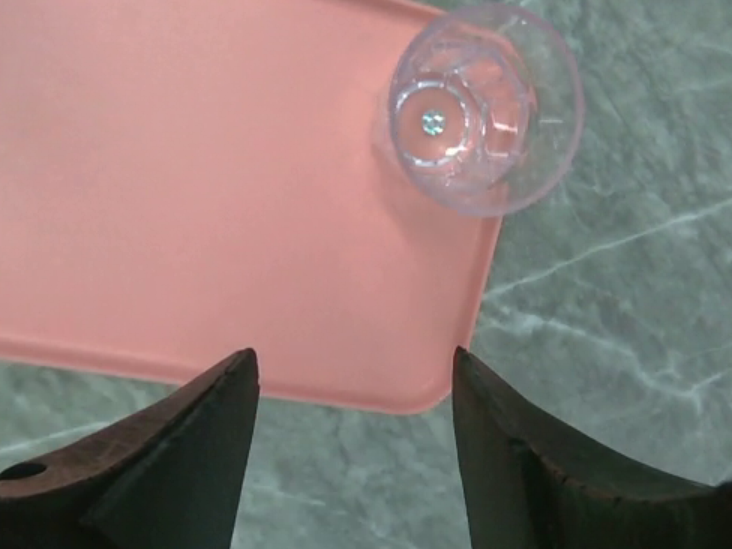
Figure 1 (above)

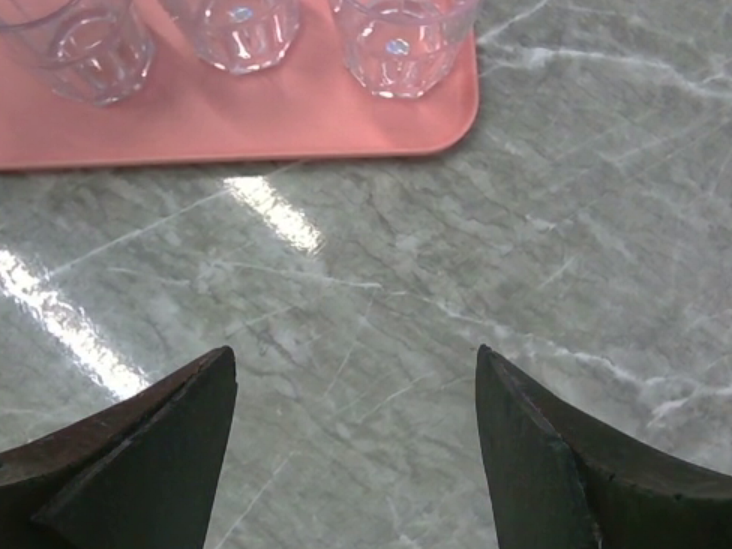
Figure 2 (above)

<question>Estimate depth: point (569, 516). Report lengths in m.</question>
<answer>~0.075m.</answer>
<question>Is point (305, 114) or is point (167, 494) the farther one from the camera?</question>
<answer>Point (305, 114).</answer>
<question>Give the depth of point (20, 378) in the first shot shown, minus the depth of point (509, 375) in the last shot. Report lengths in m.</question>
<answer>0.196m.</answer>
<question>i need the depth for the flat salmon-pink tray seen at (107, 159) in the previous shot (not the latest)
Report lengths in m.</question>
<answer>~0.301m.</answer>
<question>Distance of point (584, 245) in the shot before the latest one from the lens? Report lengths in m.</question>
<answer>~0.360m.</answer>
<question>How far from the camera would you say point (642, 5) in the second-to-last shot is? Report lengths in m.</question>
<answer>~0.337m.</answer>
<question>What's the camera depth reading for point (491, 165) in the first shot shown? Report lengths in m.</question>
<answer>~0.334m.</answer>
